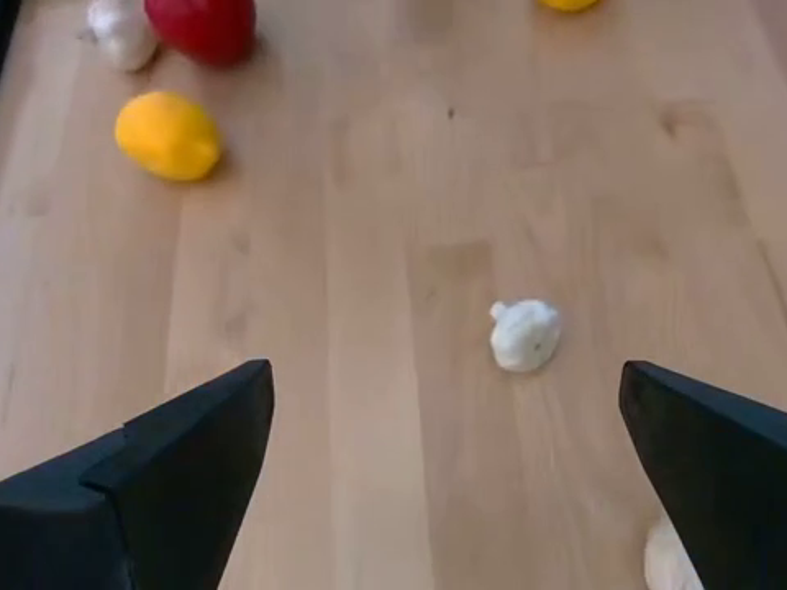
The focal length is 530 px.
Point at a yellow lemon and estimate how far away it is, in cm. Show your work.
Position in the image: (164, 128)
Edges: (124, 106), (214, 166)
Apparent size = √((214 - 124)² + (166 - 106)²) = 108 px
Physical size ≈ 6.1 cm
Distance from the camera = focal length × physical size / apparent size = 530 × 6.1 / 108 = 29.9 cm
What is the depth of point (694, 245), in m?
0.283
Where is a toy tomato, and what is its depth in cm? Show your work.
Position in the image: (205, 27)
Edges: (158, 32), (253, 32)
Apparent size = 253 - 158 = 95 px
Physical size ≈ 5.9 cm
Distance from the camera = focal length × physical size / apparent size = 530 × 5.9 / 95 = 32.9 cm
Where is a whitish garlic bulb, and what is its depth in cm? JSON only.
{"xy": [659, 562], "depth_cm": 20.6}
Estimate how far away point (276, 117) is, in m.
0.351
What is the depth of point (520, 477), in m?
0.252
